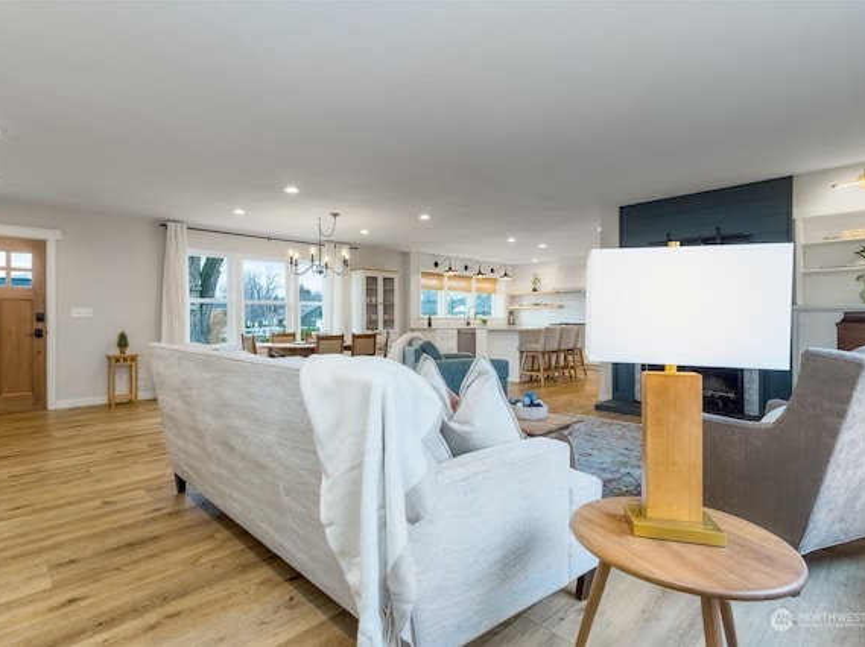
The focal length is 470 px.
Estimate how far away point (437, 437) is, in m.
1.689
